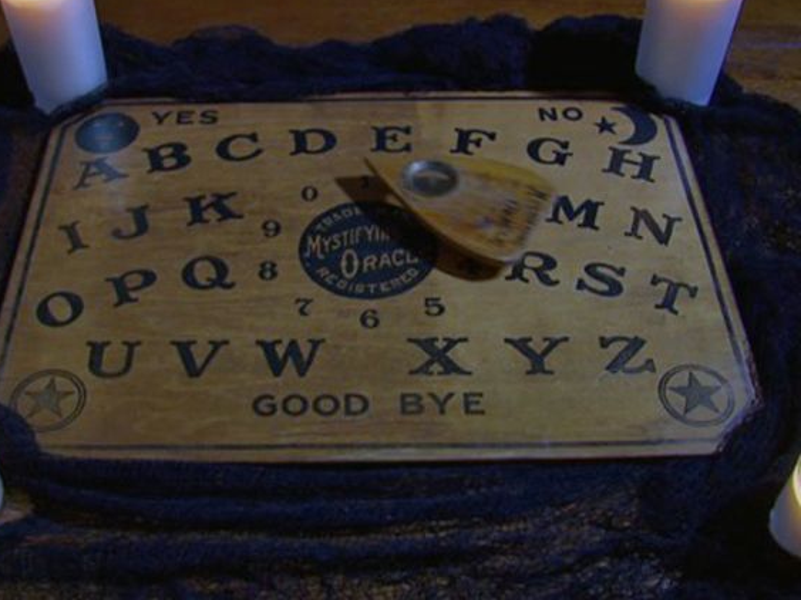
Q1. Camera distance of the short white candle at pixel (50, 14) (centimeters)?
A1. 104.8

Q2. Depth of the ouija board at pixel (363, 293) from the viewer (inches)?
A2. 38.4

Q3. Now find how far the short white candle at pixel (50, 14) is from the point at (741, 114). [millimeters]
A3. 459

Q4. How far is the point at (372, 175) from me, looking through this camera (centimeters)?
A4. 104.7

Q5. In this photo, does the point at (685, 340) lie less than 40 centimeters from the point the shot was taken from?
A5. no

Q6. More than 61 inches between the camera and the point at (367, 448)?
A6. no

